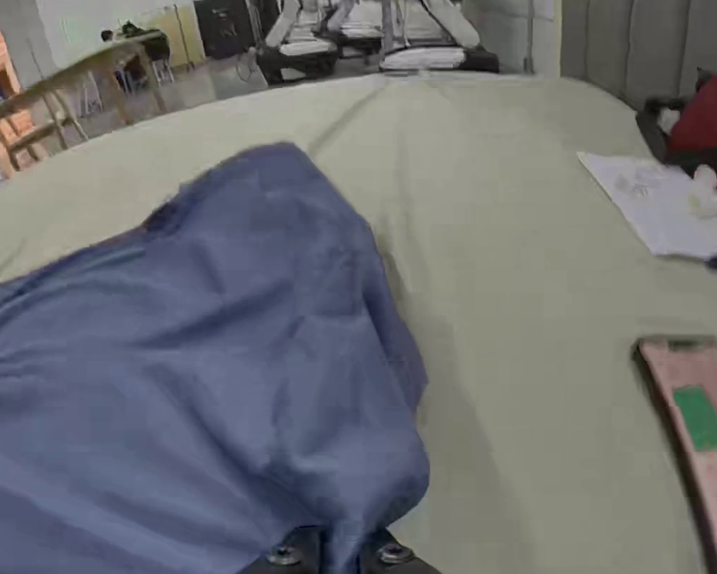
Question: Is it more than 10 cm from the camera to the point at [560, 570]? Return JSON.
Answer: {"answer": true}

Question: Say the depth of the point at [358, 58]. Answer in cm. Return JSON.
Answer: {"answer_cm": 414.0}

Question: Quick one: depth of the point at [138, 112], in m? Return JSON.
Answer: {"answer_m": 4.335}

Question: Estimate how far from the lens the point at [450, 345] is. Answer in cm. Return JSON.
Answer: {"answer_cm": 23.1}

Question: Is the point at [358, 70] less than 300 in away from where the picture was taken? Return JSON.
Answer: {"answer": true}

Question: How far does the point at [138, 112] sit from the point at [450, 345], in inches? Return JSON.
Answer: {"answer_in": 214.6}

